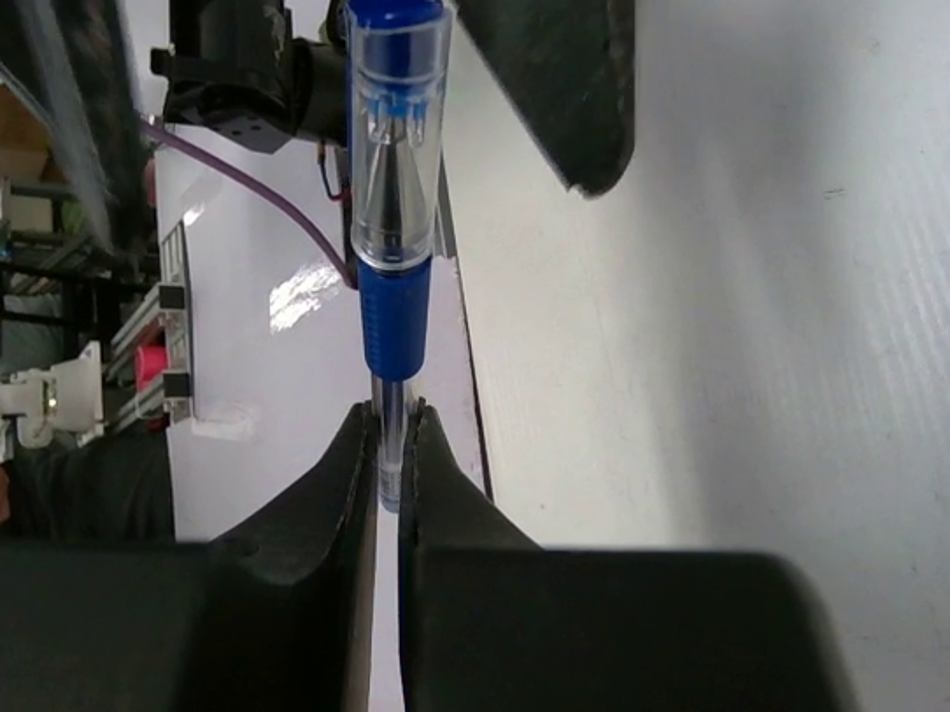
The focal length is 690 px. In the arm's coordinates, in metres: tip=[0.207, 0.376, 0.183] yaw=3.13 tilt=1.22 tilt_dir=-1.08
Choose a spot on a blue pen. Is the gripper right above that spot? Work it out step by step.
Blue pen: at (398, 25)
Spot straight below the gripper: (778, 413)
Gap right in the image ≈ 0.066 m (measured parallel to the ground, though from here the point appears left of the landing spot)
Gap up in the image ≈ 0.044 m
Image right, in the arm's axes = (cos(yaw), sin(yaw)) = (cos(3.13), sin(3.13)) = (-1.000, 0.012)
Image up, in the arm's axes = (-sin(yaw), cos(yaw)) = (-0.012, -1.000)
Move = gap right · image right + gap up · image up = 0.066 · (-1.000, 0.012) + 0.044 · (-0.012, -1.000) = (-0.067, -0.043) m
Target = tip + move = (0.207, 0.376) + (-0.067, -0.043) = (0.140, 0.333) m
Length of the move = √((-0.067)² + (-0.043)²) = 0.080 m
Lined up (within 0.02 m)? 0.080 ≥ 0.02, so no
